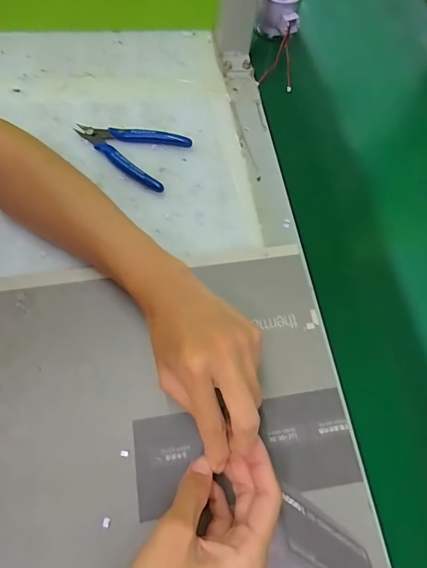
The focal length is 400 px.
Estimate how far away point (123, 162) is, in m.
0.416
